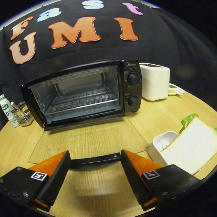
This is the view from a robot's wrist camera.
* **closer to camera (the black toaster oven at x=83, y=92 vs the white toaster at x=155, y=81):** The white toaster
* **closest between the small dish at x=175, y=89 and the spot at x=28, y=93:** The spot at x=28, y=93
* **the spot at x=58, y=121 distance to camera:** 26 centimetres
